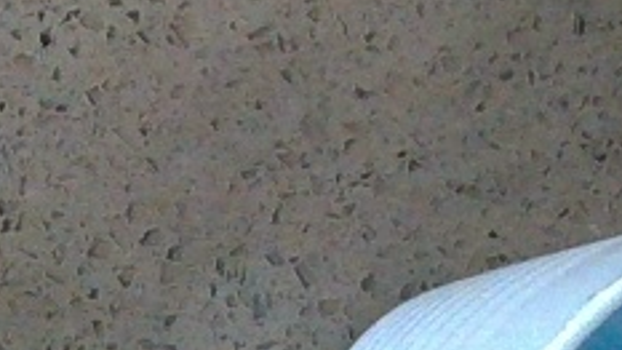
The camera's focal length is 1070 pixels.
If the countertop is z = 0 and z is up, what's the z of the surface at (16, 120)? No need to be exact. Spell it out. Zero centimetres.
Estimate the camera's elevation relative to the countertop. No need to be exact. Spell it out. Sixteen centimetres.
